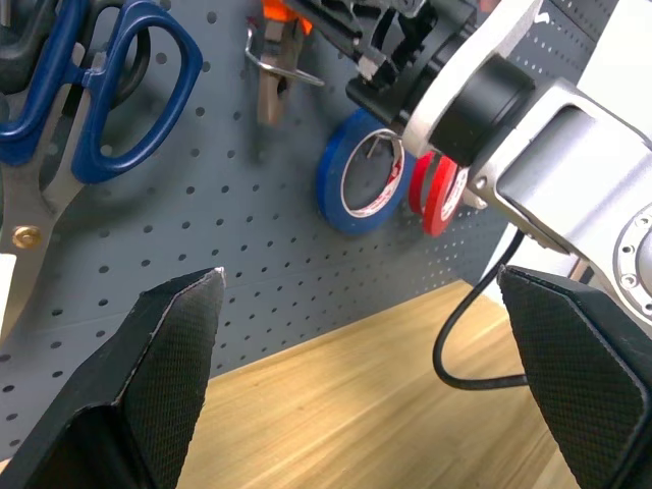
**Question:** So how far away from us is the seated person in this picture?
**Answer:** Not found.

